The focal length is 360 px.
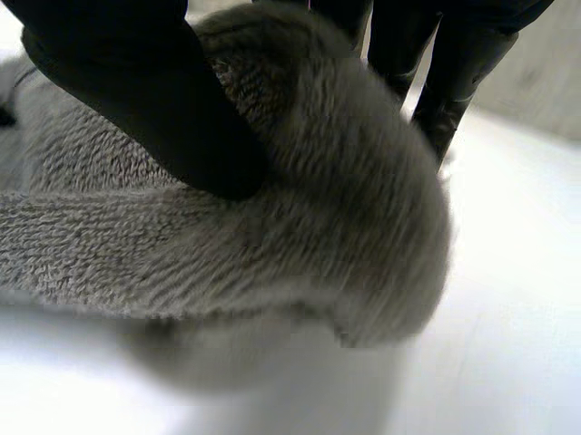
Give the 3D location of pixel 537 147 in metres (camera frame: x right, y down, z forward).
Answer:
(0.357, -0.096, 0.505)

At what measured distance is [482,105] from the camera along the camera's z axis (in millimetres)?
607

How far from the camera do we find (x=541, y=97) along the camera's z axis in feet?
1.827

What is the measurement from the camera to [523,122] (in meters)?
0.582

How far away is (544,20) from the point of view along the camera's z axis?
520mm

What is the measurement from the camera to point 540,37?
0.530m

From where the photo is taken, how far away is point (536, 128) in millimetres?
574

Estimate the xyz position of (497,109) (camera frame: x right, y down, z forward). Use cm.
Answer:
(35.4, -17.8, 59.8)

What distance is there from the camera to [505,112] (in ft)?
1.945

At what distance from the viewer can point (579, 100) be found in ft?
1.747

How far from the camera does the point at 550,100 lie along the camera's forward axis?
55.2 cm
